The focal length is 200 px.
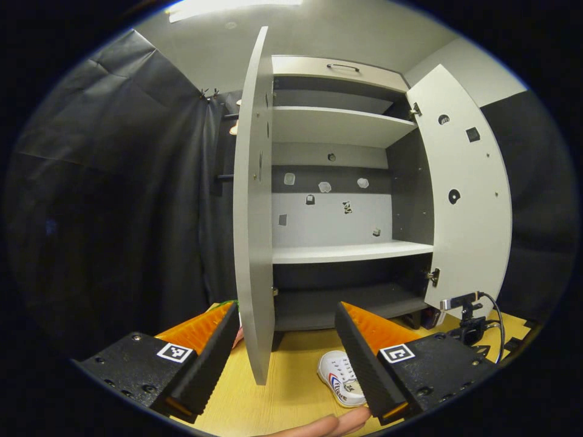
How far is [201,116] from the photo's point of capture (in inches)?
34.87

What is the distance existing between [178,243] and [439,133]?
1040 millimetres

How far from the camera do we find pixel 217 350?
0.079 metres

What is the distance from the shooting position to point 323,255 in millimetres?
449

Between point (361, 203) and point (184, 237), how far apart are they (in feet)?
2.524

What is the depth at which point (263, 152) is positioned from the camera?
0.884ft

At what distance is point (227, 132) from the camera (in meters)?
0.896

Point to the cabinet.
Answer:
(343, 252)

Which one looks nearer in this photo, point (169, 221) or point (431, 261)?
point (431, 261)

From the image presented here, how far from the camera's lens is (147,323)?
458 millimetres

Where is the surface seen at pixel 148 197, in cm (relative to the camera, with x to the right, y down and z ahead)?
(-52.3, -8.9, 56.8)

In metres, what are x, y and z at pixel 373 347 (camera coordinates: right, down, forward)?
(0.045, 0.079, 0.076)

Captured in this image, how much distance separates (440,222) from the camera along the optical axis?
1.334 feet

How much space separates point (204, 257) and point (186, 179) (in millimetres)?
432

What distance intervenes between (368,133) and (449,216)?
0.414 meters

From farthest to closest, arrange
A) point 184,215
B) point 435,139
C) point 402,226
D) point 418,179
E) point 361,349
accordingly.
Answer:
point 184,215 > point 402,226 > point 418,179 > point 435,139 > point 361,349

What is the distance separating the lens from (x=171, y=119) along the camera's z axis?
2.067 feet

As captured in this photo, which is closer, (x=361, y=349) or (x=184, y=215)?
(x=361, y=349)
